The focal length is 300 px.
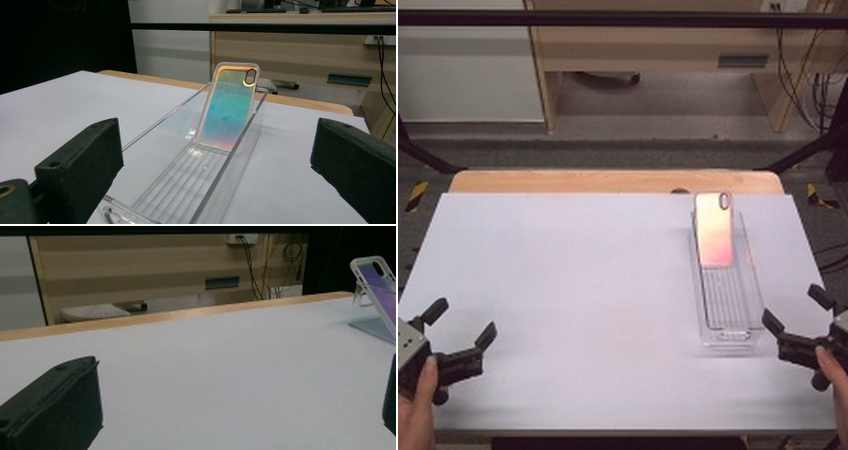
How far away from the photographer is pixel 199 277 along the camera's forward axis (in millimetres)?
1616

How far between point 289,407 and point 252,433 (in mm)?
56

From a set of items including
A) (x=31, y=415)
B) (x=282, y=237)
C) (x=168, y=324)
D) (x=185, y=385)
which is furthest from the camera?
(x=282, y=237)

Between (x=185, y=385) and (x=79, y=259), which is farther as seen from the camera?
(x=79, y=259)

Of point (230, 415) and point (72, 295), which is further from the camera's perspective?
point (72, 295)

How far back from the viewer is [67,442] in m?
0.074

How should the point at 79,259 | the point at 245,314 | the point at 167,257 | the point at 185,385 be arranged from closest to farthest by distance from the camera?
the point at 185,385
the point at 245,314
the point at 79,259
the point at 167,257

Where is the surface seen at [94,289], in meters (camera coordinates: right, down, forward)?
(-0.487, -0.225, 1.430)

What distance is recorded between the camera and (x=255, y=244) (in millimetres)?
1644

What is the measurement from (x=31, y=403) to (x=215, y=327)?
1.335 ft

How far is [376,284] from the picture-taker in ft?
1.495

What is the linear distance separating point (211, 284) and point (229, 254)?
0.187 meters

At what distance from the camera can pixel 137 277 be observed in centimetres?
148.6

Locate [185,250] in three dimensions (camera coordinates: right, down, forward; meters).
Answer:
(-0.065, -0.441, 1.519)

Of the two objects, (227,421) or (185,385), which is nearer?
(227,421)

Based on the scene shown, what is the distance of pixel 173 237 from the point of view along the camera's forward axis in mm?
1469

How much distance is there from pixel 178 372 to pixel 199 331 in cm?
12.2

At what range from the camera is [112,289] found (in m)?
1.462

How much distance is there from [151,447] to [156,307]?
1.907 meters

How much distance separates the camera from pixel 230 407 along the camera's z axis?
0.283 metres

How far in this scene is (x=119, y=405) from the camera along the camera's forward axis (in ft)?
0.931

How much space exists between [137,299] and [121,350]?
118.4cm

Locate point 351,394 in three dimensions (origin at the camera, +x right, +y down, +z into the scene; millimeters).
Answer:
(160, 59, 302)
